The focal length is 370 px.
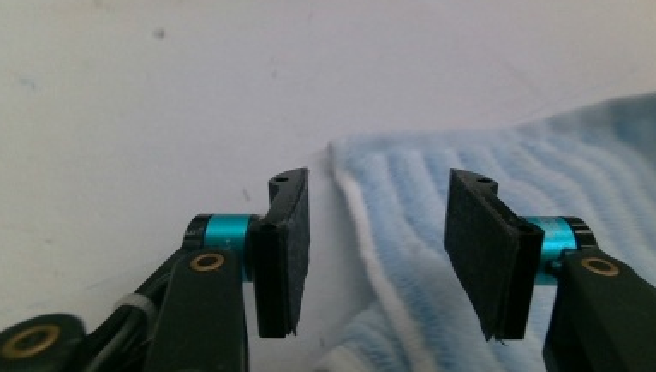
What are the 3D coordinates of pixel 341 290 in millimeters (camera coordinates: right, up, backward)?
(5, -34, -122)

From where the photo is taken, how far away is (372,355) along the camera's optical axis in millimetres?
110

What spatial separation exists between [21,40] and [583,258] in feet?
0.700

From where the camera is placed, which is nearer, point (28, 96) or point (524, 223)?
point (524, 223)

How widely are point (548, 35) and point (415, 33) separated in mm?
124

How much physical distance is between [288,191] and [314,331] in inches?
1.94

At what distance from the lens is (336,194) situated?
0.475ft

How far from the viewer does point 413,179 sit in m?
0.158

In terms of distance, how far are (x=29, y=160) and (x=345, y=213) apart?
0.357 feet

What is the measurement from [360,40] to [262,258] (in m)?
0.175

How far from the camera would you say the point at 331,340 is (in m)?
0.112

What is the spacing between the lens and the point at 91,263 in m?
0.112

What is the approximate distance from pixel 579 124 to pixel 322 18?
161 millimetres

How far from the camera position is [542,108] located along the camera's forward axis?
212 mm

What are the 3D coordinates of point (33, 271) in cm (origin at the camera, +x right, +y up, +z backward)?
(-8.3, -2.4, -10.8)

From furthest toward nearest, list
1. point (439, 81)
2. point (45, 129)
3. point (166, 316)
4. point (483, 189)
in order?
point (439, 81)
point (45, 129)
point (483, 189)
point (166, 316)

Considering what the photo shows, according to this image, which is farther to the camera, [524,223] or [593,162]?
[593,162]

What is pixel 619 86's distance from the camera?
9.85 inches

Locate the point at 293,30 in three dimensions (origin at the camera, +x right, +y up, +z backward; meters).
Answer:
(-0.019, 0.087, -0.207)

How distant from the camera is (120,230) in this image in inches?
4.71

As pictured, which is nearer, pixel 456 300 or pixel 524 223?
pixel 524 223

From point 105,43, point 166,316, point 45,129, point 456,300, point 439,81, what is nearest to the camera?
point 166,316

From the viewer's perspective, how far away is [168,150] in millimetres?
142
